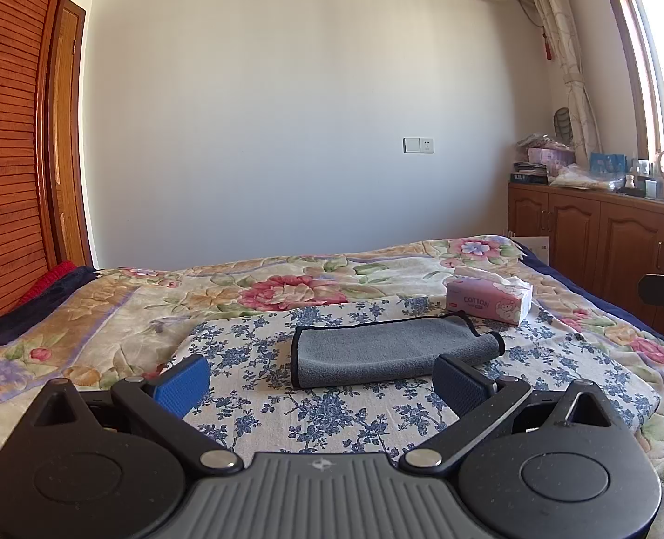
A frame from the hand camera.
(1) Are the camera and the surface at (402,52) more than 0.7 meters apart? Format: JSON
Solution: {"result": true}
(2) What's the camera's distance to the surface at (117,145)? Give it in meters. Format: JSON
Solution: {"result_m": 1.6}
(3) How far does the surface at (402,52) sit from the surface at (267,174)? Give it in meters. Format: JSON
Solution: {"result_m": 1.0}
(4) For this image, determine the depth of the surface at (387,383). Give it in meters. Format: JSON
Solution: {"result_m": 0.4}
(5) Looking at this photo, what's the depth of the surface at (44,246)? Give it in meters. Format: JSON
Solution: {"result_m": 0.7}
(6) What's the range from the camera to the surface at (267,174)? Give it in meters. Format: JSON
Solution: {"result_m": 1.7}
(7) Estimate the distance from the camera to the surface at (491,65). Give it in meters. Format: JSON
Solution: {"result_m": 1.7}
